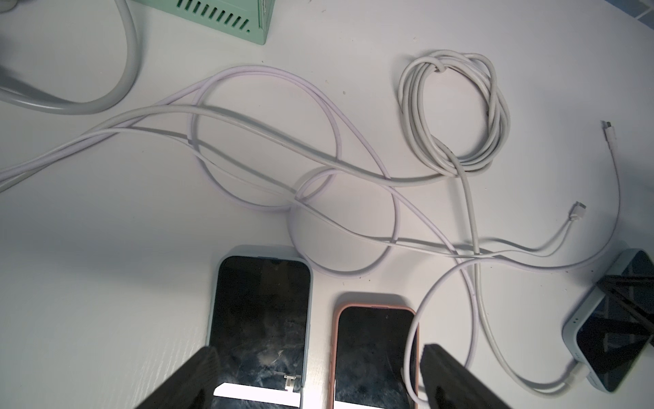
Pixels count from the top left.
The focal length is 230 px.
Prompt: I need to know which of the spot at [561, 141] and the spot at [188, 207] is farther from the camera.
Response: spot at [561, 141]

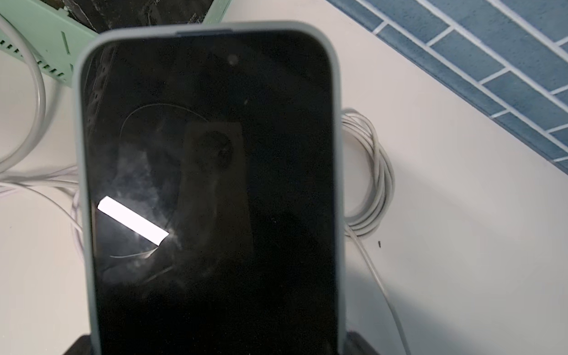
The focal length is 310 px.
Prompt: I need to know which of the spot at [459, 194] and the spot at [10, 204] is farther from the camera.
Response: spot at [459, 194]

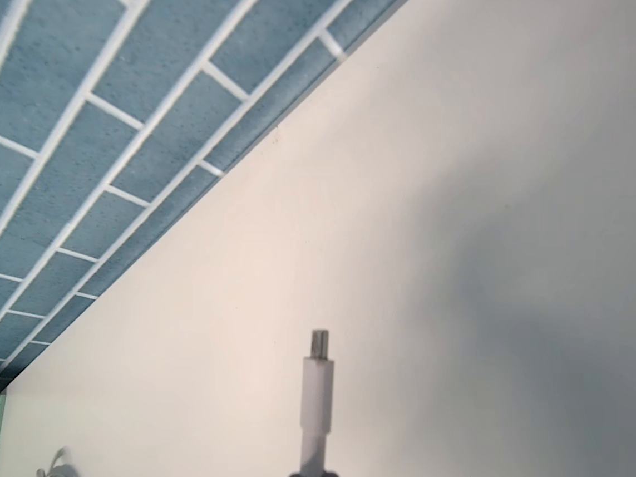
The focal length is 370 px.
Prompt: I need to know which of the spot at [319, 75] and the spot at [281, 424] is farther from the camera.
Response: spot at [319, 75]

